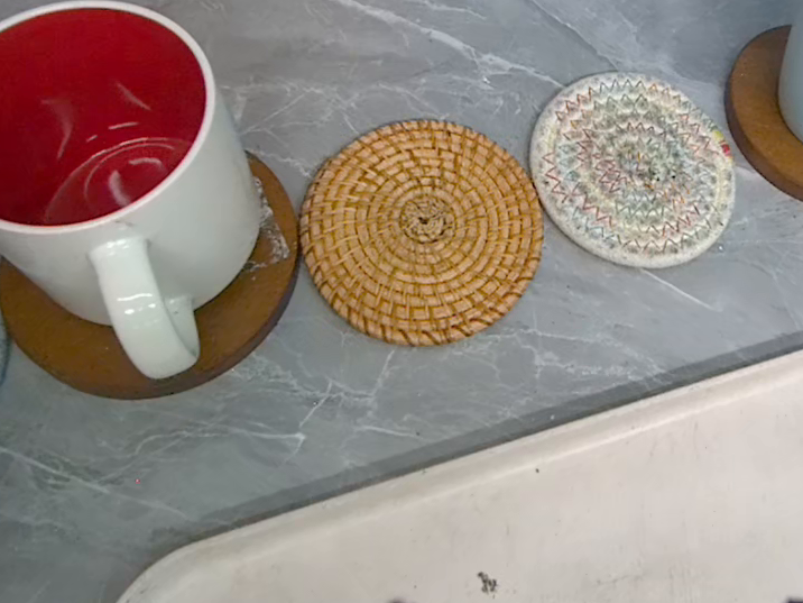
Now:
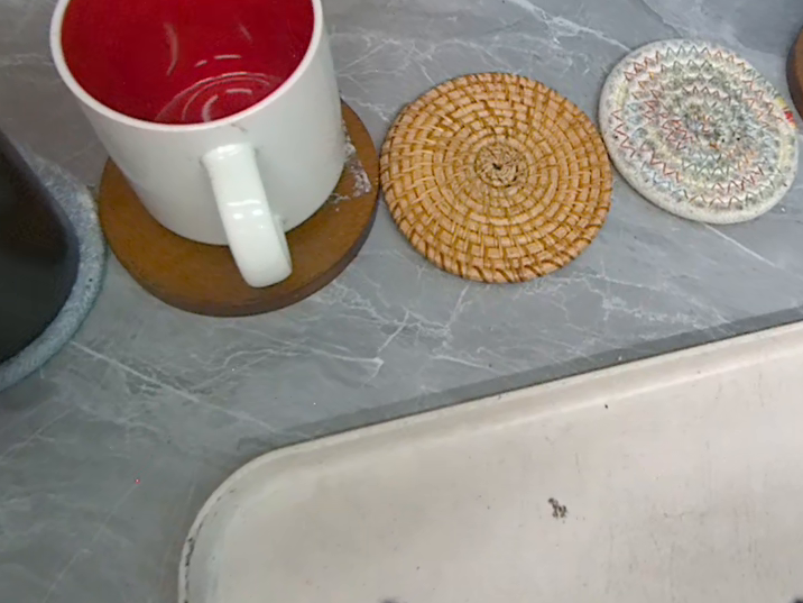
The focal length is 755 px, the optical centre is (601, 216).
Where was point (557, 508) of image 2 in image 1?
[487, 582]
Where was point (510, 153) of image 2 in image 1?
[437, 205]
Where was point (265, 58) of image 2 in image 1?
[166, 126]
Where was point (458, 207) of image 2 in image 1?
[382, 266]
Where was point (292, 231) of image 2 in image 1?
[201, 309]
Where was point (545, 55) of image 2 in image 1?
[474, 97]
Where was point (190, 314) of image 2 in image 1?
[100, 399]
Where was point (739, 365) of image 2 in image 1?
[675, 417]
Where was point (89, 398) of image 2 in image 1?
out of view
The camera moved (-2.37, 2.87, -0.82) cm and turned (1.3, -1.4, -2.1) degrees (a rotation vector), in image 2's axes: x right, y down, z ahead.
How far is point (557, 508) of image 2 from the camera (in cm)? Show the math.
Same point in image 1: (487, 582)
Lens distortion: small, but non-square pixels can throw off triangulation
Depth ≈ 28.9 cm
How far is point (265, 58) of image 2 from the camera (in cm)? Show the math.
Same point in image 1: (166, 126)
Lens distortion: small, but non-square pixels can throw off triangulation
Depth ≈ 30.7 cm
